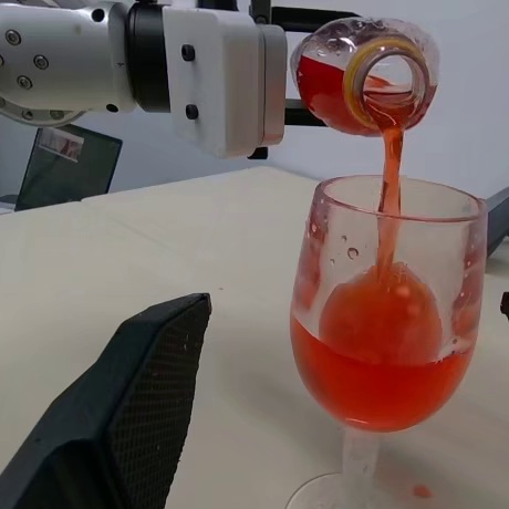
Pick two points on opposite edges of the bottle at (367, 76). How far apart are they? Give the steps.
Physical span ≈ 5.3 cm
Edge pixels: (293, 76), (436, 76)
Apparent span = 436 - 293 = 143 px
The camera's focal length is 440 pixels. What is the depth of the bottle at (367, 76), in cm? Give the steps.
Depth = focal length · physical span / apparent span = 440 · 5.3 / 143 = 16.3 cm
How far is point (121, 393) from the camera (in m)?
0.061
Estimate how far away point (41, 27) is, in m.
0.176
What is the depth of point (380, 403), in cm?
14.7
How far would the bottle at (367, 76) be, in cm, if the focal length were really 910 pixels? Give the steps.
Depth = focal length · physical span / apparent span = 910 · 5.3 / 143 = 33.7 cm
